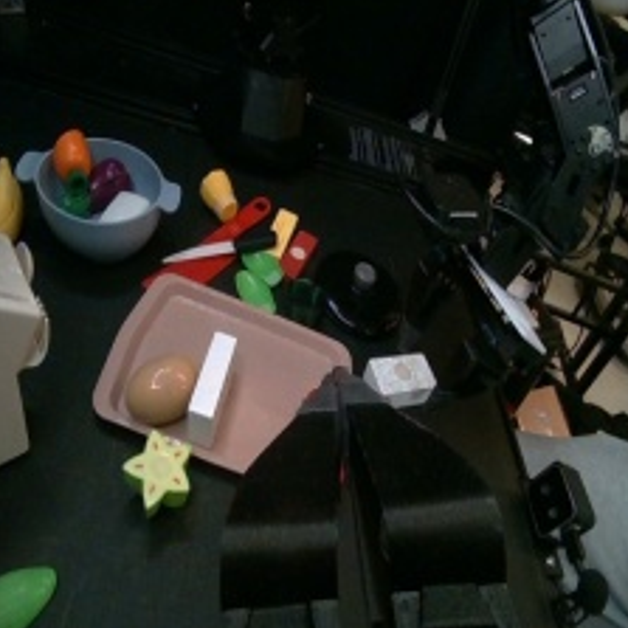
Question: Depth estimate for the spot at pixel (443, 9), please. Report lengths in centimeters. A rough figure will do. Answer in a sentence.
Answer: Along the camera's viewing axis, the spot at pixel (443, 9) is 72 cm out.

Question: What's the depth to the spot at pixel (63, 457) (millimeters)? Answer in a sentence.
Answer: The distance from the camera to the spot at pixel (63, 457) is 336 mm.

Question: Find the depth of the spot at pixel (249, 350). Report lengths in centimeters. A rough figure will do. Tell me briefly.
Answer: The depth of the spot at pixel (249, 350) is 44 cm.

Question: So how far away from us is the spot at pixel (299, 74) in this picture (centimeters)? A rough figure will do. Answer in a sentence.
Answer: The range from the camera to the spot at pixel (299, 74) is 62 cm.

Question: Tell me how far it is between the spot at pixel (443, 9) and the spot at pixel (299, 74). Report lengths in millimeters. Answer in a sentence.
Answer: The real-world distance between the spot at pixel (443, 9) and the spot at pixel (299, 74) is approximately 281 mm.

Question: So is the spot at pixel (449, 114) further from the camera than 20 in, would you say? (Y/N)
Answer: Y

